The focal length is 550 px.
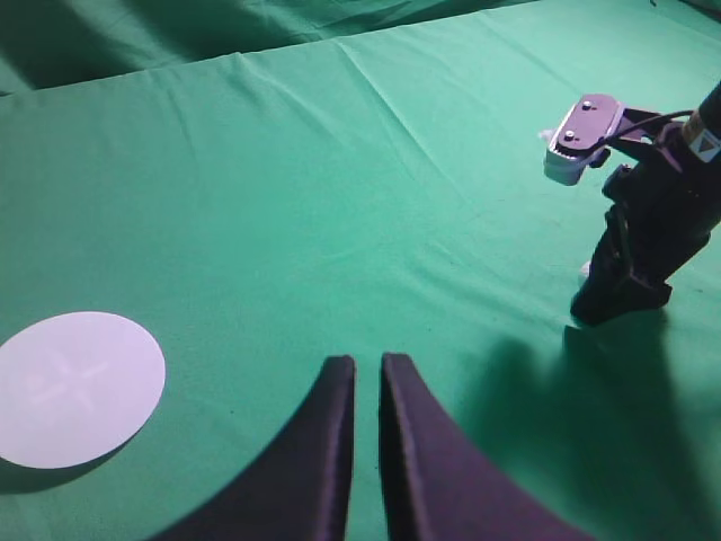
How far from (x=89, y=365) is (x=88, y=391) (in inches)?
0.80

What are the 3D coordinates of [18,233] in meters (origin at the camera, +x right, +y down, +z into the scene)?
(-0.293, -0.015, 0.480)

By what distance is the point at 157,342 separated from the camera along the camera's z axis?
1.352ft

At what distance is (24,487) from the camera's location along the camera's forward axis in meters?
0.340

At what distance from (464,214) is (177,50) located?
42.2 centimetres

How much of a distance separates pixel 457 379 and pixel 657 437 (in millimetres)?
136

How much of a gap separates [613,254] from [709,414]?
134mm

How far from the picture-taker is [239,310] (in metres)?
0.435

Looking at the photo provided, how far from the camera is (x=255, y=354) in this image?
0.409 m

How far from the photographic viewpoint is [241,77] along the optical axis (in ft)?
2.148

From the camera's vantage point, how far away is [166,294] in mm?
442

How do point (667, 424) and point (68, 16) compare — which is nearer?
point (667, 424)

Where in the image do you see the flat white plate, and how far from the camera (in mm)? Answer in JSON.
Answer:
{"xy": [76, 387], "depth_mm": 380}

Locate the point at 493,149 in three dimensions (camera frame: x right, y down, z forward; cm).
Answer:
(13.9, -10.6, 57.8)

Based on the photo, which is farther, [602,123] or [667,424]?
[667,424]

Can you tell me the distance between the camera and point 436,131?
595 mm

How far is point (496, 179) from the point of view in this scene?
0.546 metres

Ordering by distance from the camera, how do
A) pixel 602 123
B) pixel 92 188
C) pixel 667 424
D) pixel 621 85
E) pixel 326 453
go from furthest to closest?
pixel 621 85
pixel 92 188
pixel 667 424
pixel 602 123
pixel 326 453
